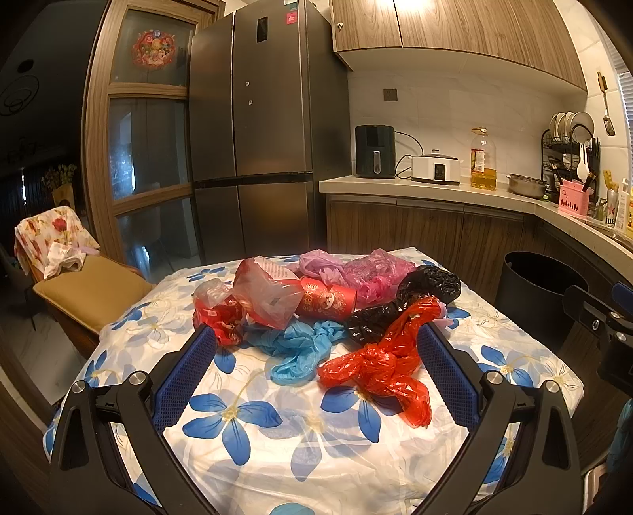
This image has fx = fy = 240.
**Question:** If I'm looking through this camera, how far away is pixel (490, 333)? (Unit: meters) Digits only.
**Answer:** 0.302

**Question:** If I'm looking through this camera, how far away is pixel (199, 321)? (Unit: meters) Digits only.
**Answer:** 0.299

**Question:** If I'm looking through this camera, how far away is pixel (307, 94)? (Unit: meters) Digits only.
**Answer:** 0.835

